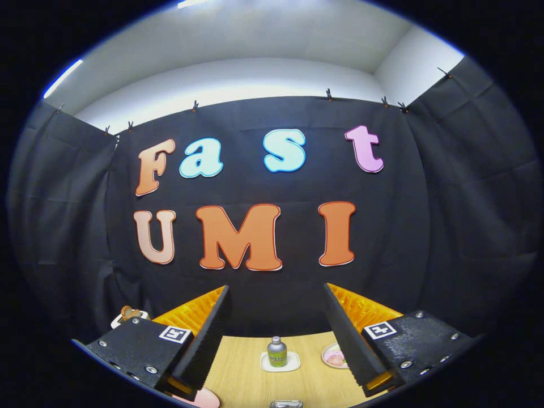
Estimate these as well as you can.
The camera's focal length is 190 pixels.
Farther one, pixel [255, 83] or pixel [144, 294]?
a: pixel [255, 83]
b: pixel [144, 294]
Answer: a
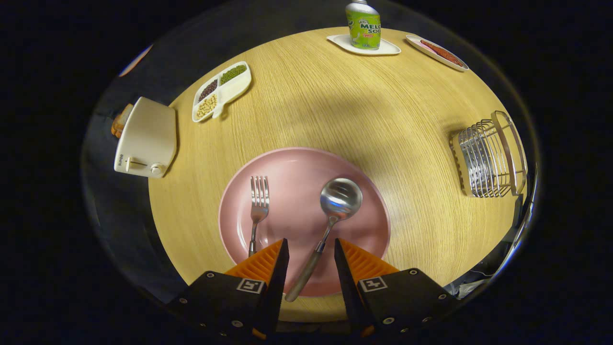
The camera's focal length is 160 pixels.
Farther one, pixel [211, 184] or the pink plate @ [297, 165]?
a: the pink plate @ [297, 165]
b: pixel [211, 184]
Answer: b
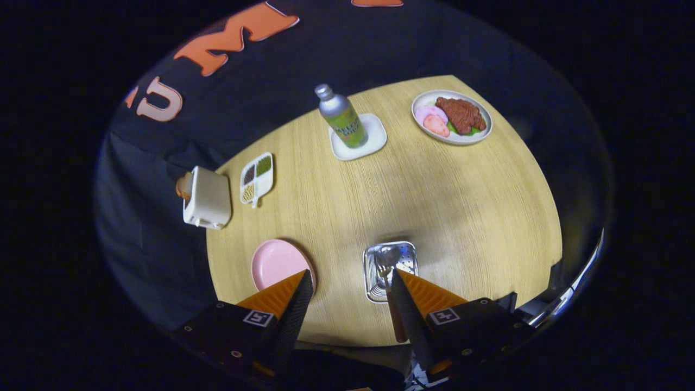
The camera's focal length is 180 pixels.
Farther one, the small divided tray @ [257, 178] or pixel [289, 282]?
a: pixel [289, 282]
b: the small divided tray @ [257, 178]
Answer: b
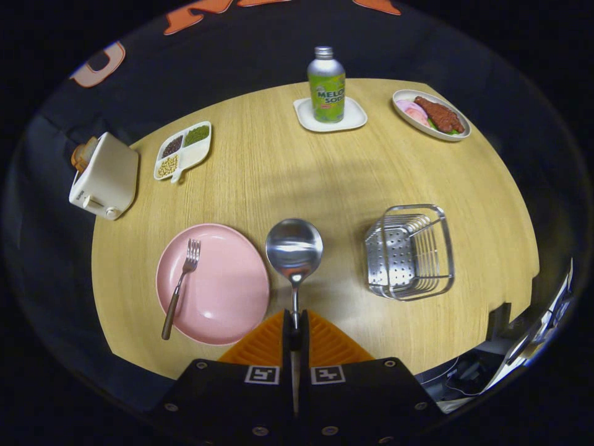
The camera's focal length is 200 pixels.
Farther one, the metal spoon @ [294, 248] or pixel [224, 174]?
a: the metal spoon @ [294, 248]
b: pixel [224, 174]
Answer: b
